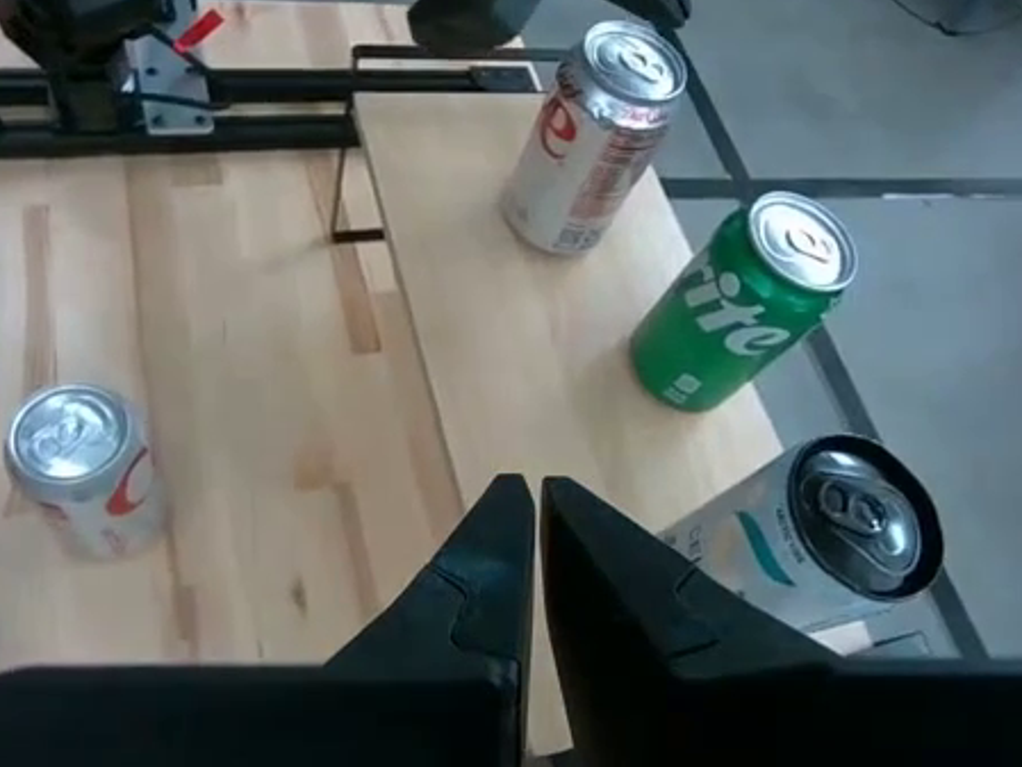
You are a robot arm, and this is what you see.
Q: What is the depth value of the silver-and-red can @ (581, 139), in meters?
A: 0.375
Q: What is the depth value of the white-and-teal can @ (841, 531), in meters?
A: 0.221
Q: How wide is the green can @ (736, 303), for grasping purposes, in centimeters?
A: 6.0
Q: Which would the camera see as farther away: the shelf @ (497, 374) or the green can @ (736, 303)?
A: shelf
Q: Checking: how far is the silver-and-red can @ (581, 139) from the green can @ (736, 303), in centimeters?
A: 11.6
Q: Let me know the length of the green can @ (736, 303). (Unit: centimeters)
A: 12.6
